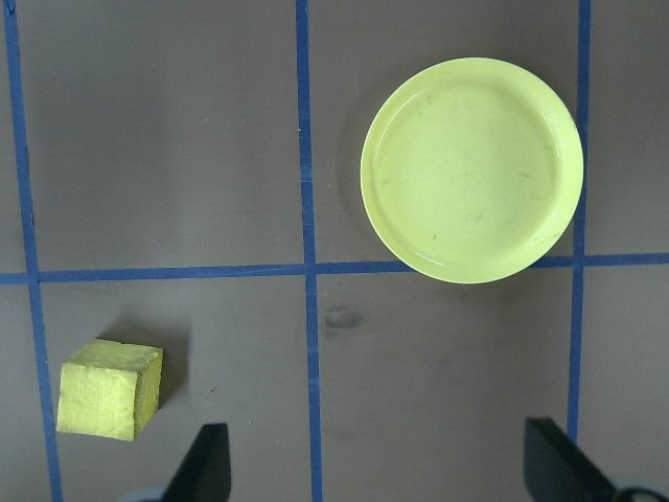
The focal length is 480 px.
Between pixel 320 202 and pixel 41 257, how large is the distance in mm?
249

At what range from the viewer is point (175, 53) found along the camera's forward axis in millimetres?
401

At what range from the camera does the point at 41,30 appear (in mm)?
398

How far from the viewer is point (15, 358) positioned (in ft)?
1.421

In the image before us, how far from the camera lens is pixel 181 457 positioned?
1.467ft

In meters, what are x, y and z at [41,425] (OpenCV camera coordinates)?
(-0.273, 0.160, 0.441)

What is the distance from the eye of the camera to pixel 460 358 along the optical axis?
437mm

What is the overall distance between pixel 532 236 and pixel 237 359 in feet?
0.922

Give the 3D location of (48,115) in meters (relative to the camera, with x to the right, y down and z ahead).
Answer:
(-0.245, -0.114, 0.406)

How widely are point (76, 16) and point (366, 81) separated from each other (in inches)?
9.63

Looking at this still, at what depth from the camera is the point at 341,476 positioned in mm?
451

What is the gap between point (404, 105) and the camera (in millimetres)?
403

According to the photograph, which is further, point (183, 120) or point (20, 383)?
point (20, 383)

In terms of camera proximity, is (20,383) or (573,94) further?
(20,383)

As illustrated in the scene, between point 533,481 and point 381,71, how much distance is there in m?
0.344

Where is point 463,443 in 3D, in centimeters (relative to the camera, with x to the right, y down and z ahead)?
(11.6, 18.0, 44.8)

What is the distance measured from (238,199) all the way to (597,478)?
1.156 ft

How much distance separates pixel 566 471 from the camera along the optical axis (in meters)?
0.118

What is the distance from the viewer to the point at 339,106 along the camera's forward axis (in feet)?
1.339

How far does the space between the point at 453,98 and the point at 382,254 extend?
5.68 inches

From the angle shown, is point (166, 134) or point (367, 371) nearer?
point (166, 134)
